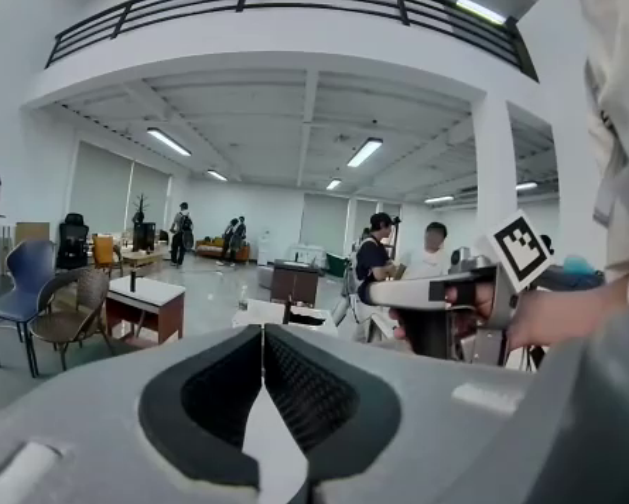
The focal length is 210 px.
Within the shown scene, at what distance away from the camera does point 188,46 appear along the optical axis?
1032mm

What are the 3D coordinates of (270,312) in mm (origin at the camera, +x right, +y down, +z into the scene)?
(-327, 474, 1631)

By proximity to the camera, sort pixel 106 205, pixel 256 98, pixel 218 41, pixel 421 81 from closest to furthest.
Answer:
pixel 218 41 → pixel 421 81 → pixel 256 98 → pixel 106 205

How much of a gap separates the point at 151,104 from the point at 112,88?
641 mm

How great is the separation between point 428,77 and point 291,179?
3.64 meters

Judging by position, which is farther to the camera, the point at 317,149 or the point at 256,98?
the point at 317,149

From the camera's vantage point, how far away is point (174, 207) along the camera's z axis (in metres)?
4.49

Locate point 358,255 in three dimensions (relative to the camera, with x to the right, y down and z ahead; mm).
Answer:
(427, 37, 2127)

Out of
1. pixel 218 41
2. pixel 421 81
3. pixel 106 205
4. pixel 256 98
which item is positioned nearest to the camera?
pixel 218 41

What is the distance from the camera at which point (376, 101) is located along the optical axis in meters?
2.15

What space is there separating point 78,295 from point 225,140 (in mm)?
3608

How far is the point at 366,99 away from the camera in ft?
6.98

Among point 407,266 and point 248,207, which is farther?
point 248,207

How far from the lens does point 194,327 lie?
2.44 metres

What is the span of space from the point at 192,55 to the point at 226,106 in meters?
1.33

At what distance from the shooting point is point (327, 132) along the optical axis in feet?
10.06

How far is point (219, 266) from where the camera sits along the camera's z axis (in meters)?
4.95

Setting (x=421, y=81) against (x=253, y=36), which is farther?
(x=421, y=81)

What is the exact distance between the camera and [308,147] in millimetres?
3753

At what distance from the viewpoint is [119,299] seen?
50.38 inches

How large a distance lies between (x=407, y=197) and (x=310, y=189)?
91.57 inches

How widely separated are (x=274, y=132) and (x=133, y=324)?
3.38 metres

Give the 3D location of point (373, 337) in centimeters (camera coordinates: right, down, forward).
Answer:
(56.0, 78.9, 198.0)
